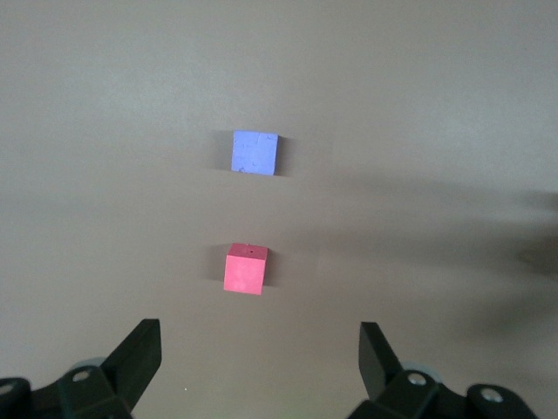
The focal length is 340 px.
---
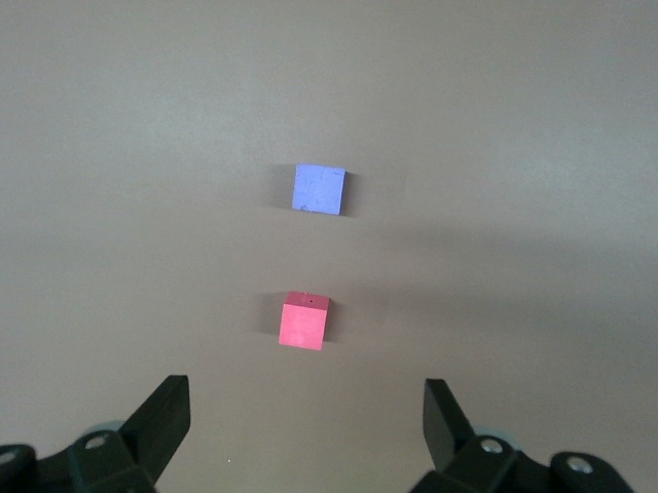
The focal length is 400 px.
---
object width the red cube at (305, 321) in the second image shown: 6.3cm
